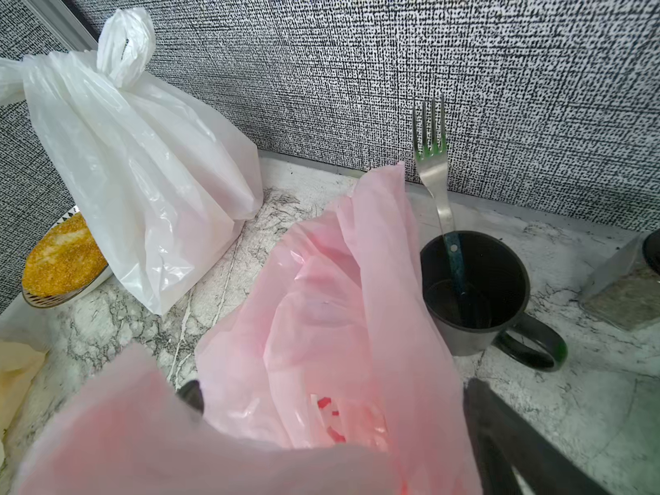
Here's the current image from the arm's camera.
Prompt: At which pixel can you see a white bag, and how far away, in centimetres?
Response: (141,180), 30.5 cm

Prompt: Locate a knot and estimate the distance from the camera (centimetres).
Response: (119,64), 25.2 cm

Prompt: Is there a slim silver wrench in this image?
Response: nope

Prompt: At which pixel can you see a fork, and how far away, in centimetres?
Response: (436,173), 21.0 cm

